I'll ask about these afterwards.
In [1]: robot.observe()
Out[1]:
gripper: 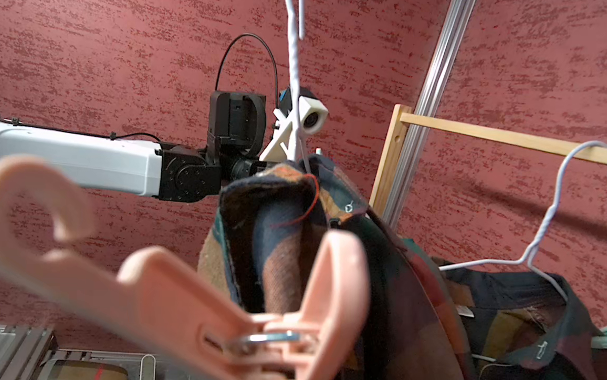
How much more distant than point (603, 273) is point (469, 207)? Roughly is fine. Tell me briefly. The depth gap between point (603, 273) and the farther point (469, 207) is 9 in.
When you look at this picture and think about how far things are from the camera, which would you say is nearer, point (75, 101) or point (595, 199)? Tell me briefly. From the camera's viewpoint, the closer of point (75, 101) and point (595, 199) is point (595, 199).
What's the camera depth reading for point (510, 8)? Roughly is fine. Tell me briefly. From the viewpoint of this photo, point (510, 8) is 28 in away.
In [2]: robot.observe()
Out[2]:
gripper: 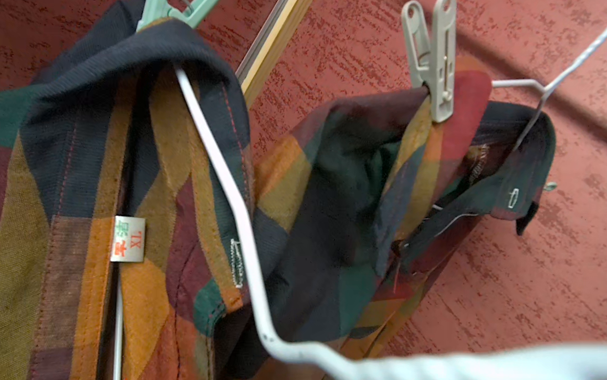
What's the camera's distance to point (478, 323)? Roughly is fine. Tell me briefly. Point (478, 323) appears at a camera distance of 18 in.
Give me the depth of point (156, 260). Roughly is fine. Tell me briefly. Seen from the camera, point (156, 260) lies at a depth of 6 in.
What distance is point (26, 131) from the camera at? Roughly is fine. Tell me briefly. The distance between the lens and point (26, 131) is 5 in.
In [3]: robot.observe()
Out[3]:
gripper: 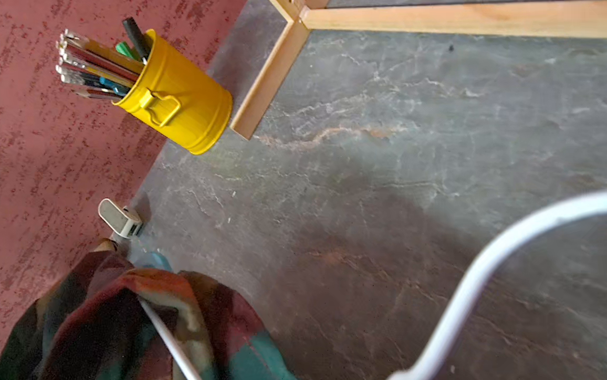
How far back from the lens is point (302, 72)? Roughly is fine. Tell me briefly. Point (302, 72) is at a depth of 16 in.
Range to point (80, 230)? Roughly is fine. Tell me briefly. Point (80, 230) lies at roughly 24 in from the camera.
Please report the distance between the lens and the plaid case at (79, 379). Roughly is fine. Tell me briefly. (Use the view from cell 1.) Looking through the camera, the plaid case at (79, 379) is about 23 in away.
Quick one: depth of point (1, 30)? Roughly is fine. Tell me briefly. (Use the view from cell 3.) Along the camera's viewing axis, point (1, 30) is 18 in out.
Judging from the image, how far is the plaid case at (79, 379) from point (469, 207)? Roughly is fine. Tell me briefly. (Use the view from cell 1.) A string stretched from the plaid case at (79, 379) to point (469, 207) would measure 31 in.
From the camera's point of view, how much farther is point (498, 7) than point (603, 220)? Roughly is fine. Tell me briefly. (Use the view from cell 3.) Taking point (603, 220) as the reference, point (498, 7) is farther away by 3 in.
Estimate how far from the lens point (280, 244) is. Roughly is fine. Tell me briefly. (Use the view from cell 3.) Point (280, 244) has a depth from the camera of 12 in.
